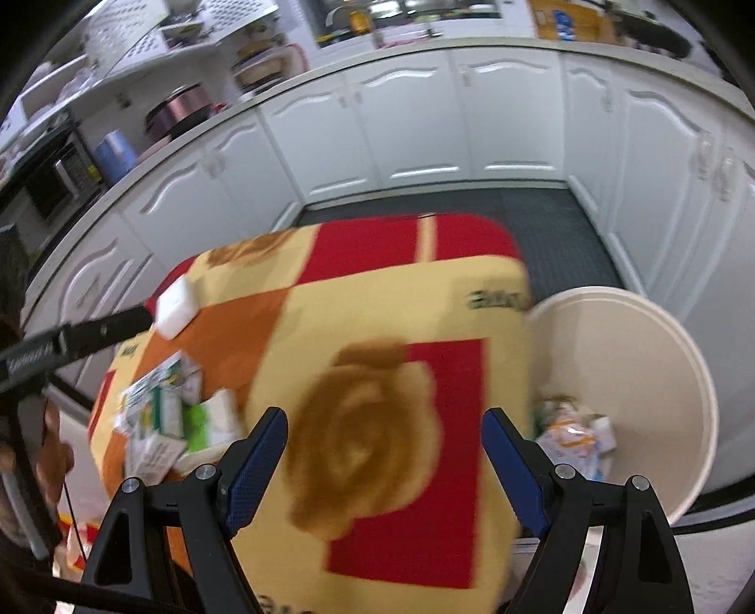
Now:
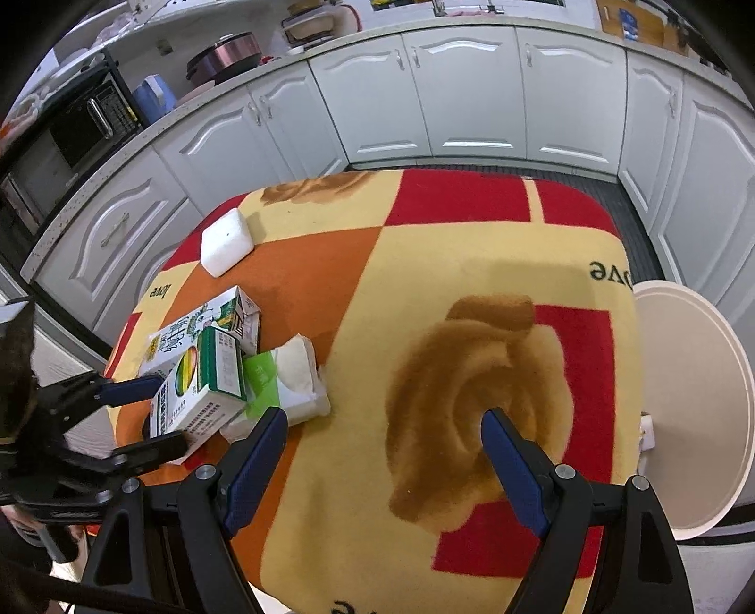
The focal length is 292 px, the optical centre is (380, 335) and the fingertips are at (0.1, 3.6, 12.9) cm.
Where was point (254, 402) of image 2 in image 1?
[194, 441]
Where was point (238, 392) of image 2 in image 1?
[181, 434]
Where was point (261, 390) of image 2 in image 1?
[198, 432]
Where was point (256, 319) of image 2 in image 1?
[199, 376]
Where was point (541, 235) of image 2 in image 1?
[428, 273]
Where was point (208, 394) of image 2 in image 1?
[158, 437]
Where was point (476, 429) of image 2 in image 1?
[350, 457]
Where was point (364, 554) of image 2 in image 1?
[275, 557]
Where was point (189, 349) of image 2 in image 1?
[147, 403]
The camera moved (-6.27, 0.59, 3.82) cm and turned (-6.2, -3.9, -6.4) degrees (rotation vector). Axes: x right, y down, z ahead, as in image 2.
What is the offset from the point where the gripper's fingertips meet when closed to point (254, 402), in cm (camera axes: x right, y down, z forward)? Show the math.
Same point in image 1: (194, 441)
Lens distortion: too large to triangulate
Depth by eye ≈ 15.6 cm
Right of the camera ≈ -7.3 cm
Down from the camera ≈ 3.9 cm
Offset = (right, down, depth) - fingertips = (-7.3, 3.9, 15.6) - (0.1, 3.6, 12.9) = (-7.4, 0.3, 2.7) cm
Between the fingers? no
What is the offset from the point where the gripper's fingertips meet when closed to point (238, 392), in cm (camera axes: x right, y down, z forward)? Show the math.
Same point in image 1: (181, 434)
Lens distortion: too large to triangulate
Depth by eye ≈ 14.6 cm
Right of the camera ≈ -7.8 cm
Down from the camera ≈ 3.2 cm
Offset = (right, down, depth) - fingertips = (-7.8, 3.2, 14.6) - (0.1, 3.6, 12.9) = (-7.9, -0.4, 1.7) cm
Between the fingers? no
